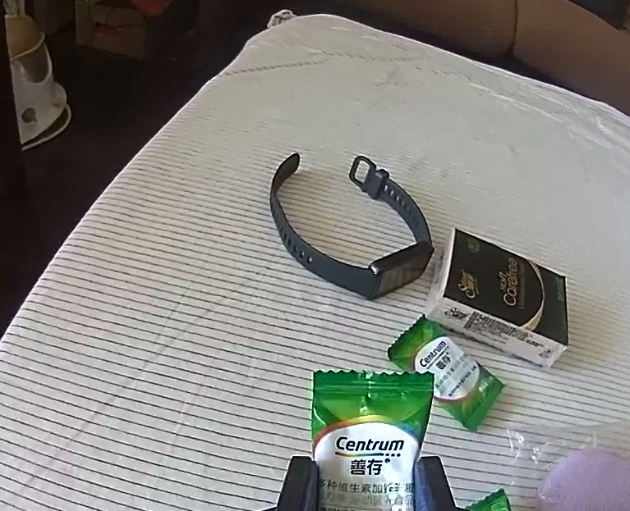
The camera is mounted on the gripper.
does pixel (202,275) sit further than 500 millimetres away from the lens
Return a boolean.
False
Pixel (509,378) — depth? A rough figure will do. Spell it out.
Two hundred thirty-nine millimetres.
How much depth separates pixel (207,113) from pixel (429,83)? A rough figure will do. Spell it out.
One hundred eleven millimetres.
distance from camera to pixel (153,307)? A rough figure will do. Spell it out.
Two hundred twenty-eight millimetres.
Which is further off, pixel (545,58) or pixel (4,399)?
Pixel (545,58).
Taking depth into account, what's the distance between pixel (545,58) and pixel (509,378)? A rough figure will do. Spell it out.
Nine hundred four millimetres.
